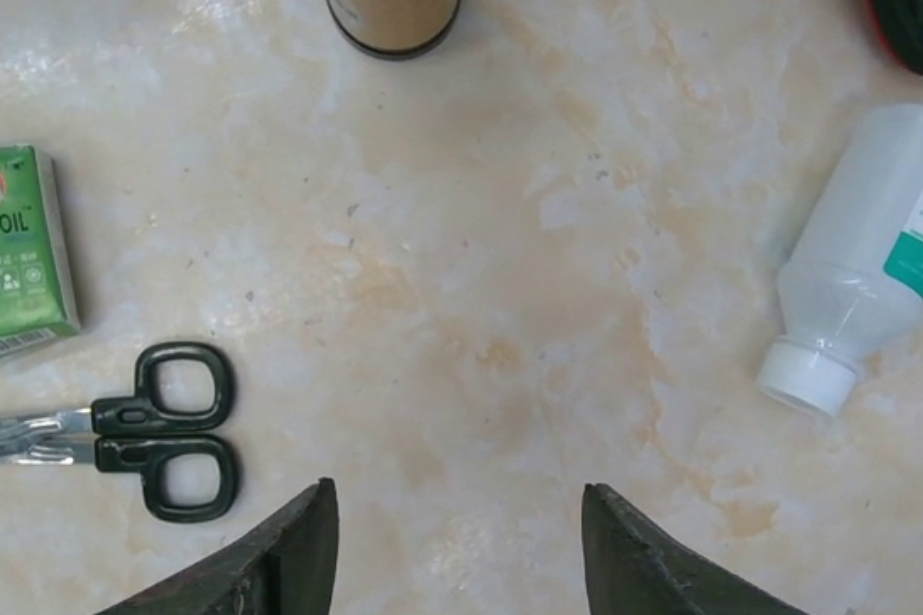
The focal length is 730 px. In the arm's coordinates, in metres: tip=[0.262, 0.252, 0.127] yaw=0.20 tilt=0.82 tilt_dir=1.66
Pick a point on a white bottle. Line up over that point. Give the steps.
White bottle: at (859, 274)
Spot straight below the gripper: (429, 437)
Offset right in the image: about 0.132 m
Offset up in the image: about 0.055 m
Image right, in the arm's axes = (cos(yaw), sin(yaw)) = (cos(0.20), sin(0.20)) = (0.980, 0.199)
Image up, in the arm's axes = (-sin(yaw), cos(yaw)) = (-0.199, 0.980)
Move = offset right * image right + offset up * image up = 0.132 * (0.980, 0.199) + 0.055 * (-0.199, 0.980) = (0.118, 0.080) m
New position = tip + move = (0.262, 0.252) + (0.118, 0.080) = (0.380, 0.332) m
Distance to move = sqrt(0.118^2 + 0.080^2) = 0.143 m
Already lined up (within 0.02 m)? 0.143 >= 0.02, so no
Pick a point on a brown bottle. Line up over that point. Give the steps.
Brown bottle: at (396, 21)
Spot straight below the gripper: (429, 437)
Offset right in the image: about -0.011 m
Offset up in the image: about 0.130 m
Image right, in the arm's axes = (cos(yaw), sin(yaw)) = (cos(0.20), sin(0.20)) = (0.980, 0.199)
Image up, in the arm's axes = (-sin(yaw), cos(yaw)) = (-0.199, 0.980)
Move = offset right * image right + offset up * image up = -0.011 * (0.980, 0.199) + 0.130 * (-0.199, 0.980) = (-0.037, 0.125) m
New position = tip + move = (0.262, 0.252) + (-0.037, 0.125) = (0.225, 0.377) m
Distance to move = sqrt((-0.037)^2 + 0.125^2) = 0.130 m
Already lined up (within 0.02 m)? 0.130 >= 0.02, so no
